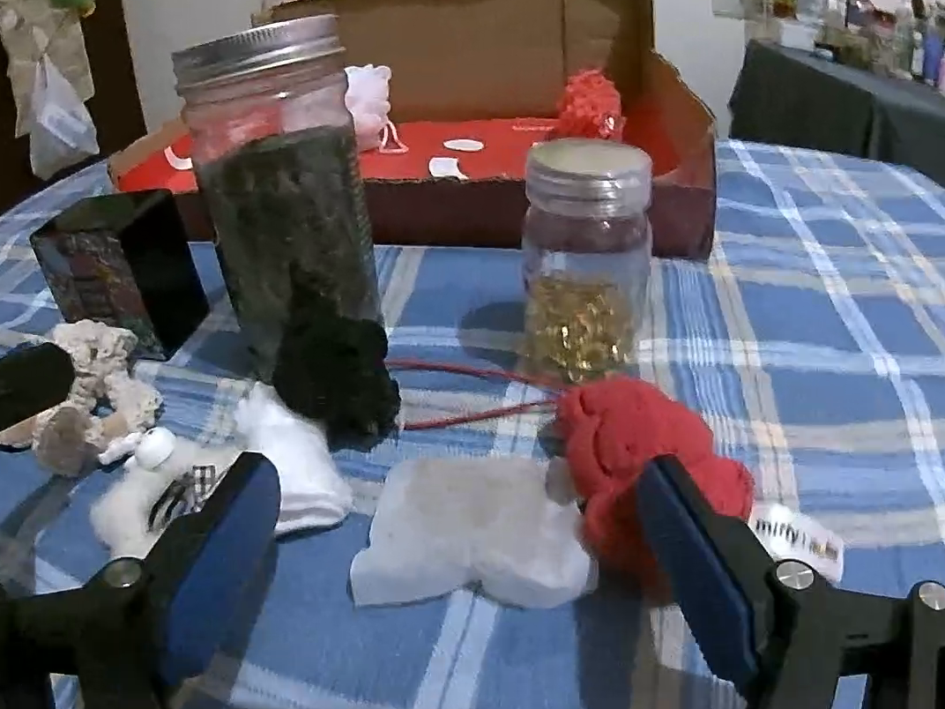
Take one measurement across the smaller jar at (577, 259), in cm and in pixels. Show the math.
Real span ≈ 4.2 cm
Endpoints: (523, 259), (650, 260)
Span in pixels = sqrt((650 - 523)^2 + (260 - 259)^2) = 127 px
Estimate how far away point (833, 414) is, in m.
0.157
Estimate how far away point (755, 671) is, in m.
0.054
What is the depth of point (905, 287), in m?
0.218
